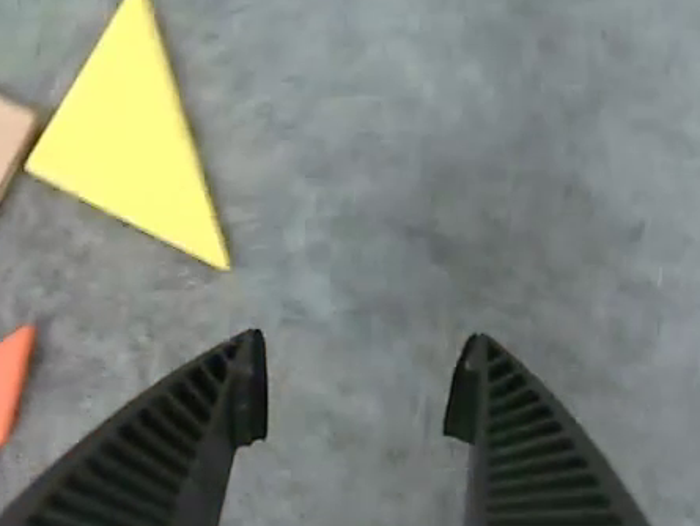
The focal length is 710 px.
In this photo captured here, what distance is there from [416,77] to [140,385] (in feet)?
0.472

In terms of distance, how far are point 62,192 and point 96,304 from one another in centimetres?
3.8

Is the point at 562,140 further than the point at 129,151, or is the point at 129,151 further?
the point at 562,140

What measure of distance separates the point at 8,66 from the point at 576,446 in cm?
20.7

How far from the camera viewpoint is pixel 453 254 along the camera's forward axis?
0.259 meters

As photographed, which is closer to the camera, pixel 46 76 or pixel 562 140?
pixel 46 76

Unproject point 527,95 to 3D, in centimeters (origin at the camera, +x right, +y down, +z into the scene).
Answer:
(6.6, -6.3, 27.0)

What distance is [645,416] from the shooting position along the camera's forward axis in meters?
0.272

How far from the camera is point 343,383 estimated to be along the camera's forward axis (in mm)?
245

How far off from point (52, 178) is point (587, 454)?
17.8 centimetres

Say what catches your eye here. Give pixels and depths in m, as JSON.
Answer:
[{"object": "yellow triangle", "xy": [128, 133], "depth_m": 0.221}]

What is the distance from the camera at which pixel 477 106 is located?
26.5cm

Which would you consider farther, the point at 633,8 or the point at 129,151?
the point at 633,8

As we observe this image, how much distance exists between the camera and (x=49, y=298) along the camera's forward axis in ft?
0.728

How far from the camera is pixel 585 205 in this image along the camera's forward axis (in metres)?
0.273

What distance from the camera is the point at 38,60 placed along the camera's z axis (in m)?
0.225

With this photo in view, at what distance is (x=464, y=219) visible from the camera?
261mm

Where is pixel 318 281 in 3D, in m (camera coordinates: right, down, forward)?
(-0.011, 0.006, 0.245)
